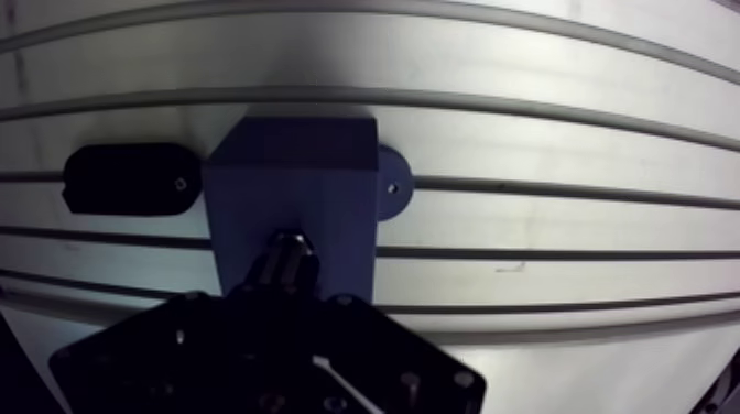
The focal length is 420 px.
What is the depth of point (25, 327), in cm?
30.4
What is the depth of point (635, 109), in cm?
21.6
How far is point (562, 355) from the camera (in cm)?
31.1
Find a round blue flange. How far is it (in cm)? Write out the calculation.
Location: (394, 170)
Edge pixels: (395, 151), (395, 215)
Size in the image = 215 − 151 = 64 px
Actual size ≈ 3.7 cm
Distance = focal length × actual size ÷ size in the image = 420 × 3.7 ÷ 64 = 24.3 cm
